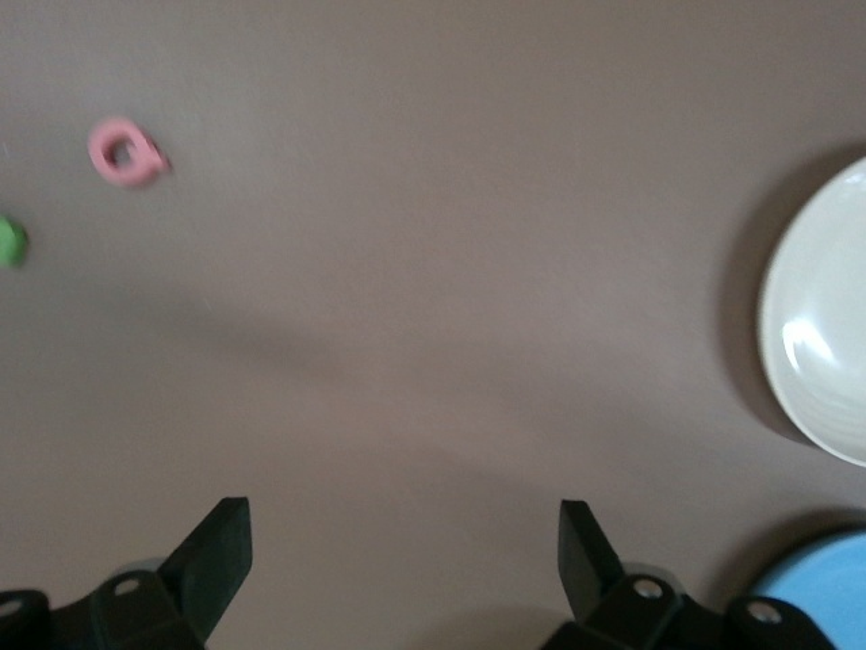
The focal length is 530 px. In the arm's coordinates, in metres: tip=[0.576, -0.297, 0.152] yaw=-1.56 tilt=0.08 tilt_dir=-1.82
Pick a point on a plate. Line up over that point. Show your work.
Plate: at (813, 297)
Going straight down, the gripper lands at: (401, 404)
Offset right in the image ≈ 0.256 m
Offset up in the image ≈ 0.062 m
Image right, in the arm's axes = (cos(yaw), sin(yaw)) = (cos(-1.56), sin(-1.56)) = (0.011, -1.000)
Image up, in the arm's axes = (-sin(yaw), cos(yaw)) = (1.000, 0.011)
Move = offset right × image right + offset up × image up = 0.256 × (0.011, -1.000) + 0.062 × (1.000, 0.011) = (0.065, -0.255) m
Target = tip + move = (0.576, -0.297) + (0.065, -0.255) = (0.641, -0.552) m
Distance to move = √(0.065² + (-0.255)²) = 0.263 m
Lined up already (within 0.02 m)? 0.263 ≥ 0.02, so no
